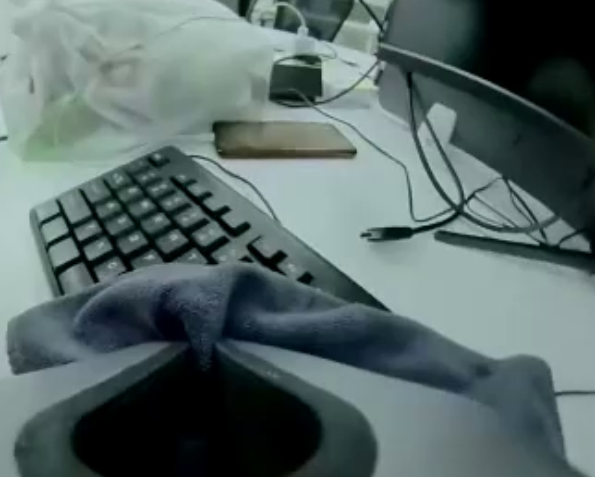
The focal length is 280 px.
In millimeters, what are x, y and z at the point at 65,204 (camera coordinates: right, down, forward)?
(-154, -20, 144)

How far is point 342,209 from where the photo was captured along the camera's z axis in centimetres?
23.7

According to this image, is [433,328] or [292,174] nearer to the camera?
[433,328]

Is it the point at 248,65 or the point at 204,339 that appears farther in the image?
the point at 248,65

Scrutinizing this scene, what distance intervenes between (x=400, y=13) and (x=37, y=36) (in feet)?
1.143

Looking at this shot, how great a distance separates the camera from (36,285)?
119 millimetres

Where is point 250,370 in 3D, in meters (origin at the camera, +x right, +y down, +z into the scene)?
(-0.013, 0.043, 0.087)

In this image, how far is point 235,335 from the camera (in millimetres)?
110

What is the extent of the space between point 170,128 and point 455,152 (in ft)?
1.149

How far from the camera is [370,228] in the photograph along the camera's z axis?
229 millimetres

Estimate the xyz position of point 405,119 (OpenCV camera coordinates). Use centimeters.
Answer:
(16.1, -16.3, 38.7)

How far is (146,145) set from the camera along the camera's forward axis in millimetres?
234

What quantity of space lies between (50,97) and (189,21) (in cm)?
16.0

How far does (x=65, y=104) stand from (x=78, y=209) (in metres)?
0.137

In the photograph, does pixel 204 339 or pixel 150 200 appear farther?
pixel 150 200

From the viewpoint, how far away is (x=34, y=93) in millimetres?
164

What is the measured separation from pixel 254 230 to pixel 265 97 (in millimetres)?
234

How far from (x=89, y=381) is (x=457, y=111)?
16.58 inches

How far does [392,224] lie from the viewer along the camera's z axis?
0.238 metres

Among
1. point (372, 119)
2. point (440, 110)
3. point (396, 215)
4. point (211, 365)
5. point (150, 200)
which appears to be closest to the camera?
point (211, 365)

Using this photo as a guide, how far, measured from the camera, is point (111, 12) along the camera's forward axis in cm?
17.4

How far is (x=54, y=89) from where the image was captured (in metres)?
0.172

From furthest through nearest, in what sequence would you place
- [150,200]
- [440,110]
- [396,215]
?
[440,110] → [396,215] → [150,200]
